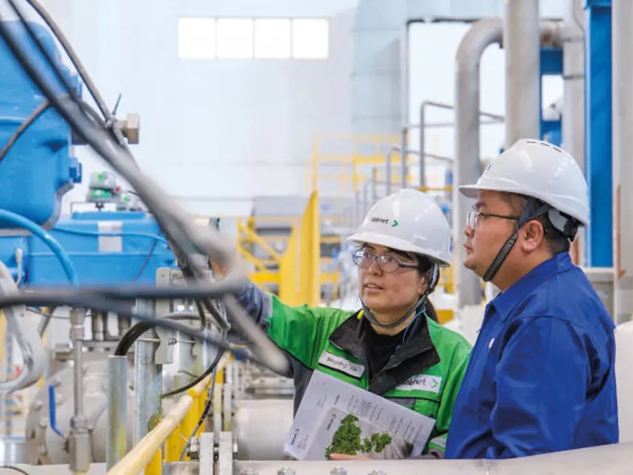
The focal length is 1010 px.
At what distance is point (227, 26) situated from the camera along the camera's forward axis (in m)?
17.6

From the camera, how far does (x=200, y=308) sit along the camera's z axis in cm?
174

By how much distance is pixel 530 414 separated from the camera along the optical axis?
1.92 m

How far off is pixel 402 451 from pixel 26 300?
1.77m

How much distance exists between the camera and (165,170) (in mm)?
17114

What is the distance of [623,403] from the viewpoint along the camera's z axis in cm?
327

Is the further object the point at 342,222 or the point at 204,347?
the point at 342,222

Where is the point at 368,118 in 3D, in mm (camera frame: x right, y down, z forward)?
(907, -2073, 17659)

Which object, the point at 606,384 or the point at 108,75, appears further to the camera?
the point at 108,75

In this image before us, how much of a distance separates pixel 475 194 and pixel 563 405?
70 centimetres

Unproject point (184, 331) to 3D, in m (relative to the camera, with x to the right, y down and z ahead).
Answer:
(-0.13, 0.09, 0.97)

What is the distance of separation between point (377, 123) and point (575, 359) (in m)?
15.9

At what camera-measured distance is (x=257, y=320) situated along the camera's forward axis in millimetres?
2714

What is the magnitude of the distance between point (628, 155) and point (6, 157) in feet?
8.63

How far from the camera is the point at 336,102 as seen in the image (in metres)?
17.8

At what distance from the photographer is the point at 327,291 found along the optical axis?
15.0m

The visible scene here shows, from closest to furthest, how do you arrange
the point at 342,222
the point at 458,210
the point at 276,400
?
the point at 276,400 < the point at 458,210 < the point at 342,222

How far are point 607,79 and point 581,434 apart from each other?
11.1ft

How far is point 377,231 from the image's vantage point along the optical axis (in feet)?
9.35

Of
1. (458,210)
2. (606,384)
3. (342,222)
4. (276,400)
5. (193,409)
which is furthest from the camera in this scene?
(342,222)

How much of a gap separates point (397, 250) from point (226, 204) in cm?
1474

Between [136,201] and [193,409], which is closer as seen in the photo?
[193,409]

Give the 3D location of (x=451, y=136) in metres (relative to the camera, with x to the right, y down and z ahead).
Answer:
(2.38, -1.77, 17.79)
